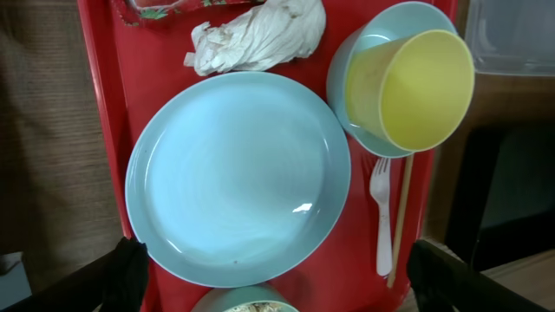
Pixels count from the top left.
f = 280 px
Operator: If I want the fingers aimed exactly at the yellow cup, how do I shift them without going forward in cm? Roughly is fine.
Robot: 10 centimeters to the right / 1 centimeter up
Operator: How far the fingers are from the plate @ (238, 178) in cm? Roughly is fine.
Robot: 15 centimeters
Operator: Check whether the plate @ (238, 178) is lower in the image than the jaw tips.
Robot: no
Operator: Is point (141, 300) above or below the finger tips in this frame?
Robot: below
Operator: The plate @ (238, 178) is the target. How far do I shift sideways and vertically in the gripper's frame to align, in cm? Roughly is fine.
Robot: 3 centimeters to the left, 5 centimeters down
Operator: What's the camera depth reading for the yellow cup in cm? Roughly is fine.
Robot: 21 centimeters
